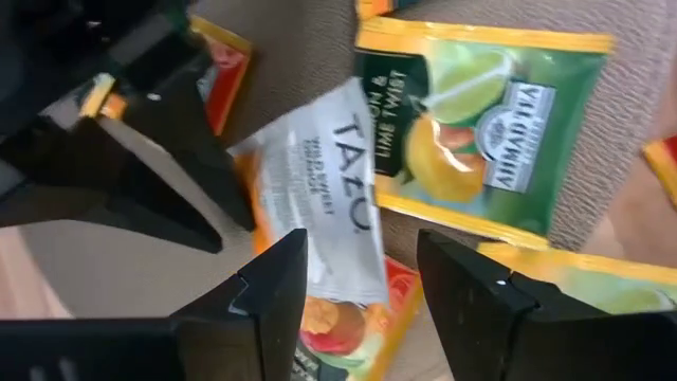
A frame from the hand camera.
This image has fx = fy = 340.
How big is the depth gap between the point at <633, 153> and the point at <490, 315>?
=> The camera's distance to the point at <633, 153> is greater than its distance to the point at <490, 315> by 0.027 meters.
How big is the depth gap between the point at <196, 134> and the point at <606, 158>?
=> The camera's distance to the point at <196, 134> is greater than its distance to the point at <606, 158> by 0.021 meters.
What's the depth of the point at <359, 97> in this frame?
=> The point at <359, 97> lies at roughly 0.109 meters from the camera.
